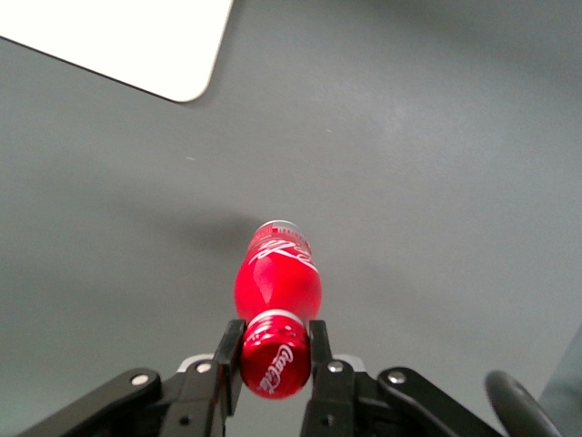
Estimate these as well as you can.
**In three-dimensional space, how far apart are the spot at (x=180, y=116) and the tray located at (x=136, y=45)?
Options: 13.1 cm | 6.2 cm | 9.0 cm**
9.0 cm

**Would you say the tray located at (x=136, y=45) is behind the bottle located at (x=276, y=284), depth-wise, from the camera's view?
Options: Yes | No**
Yes

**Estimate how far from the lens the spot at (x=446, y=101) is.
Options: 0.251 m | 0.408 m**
0.408 m

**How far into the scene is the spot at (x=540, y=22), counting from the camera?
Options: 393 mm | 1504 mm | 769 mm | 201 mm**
393 mm

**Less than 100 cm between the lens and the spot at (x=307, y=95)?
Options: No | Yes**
Yes

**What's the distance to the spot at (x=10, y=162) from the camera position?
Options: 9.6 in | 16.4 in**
16.4 in

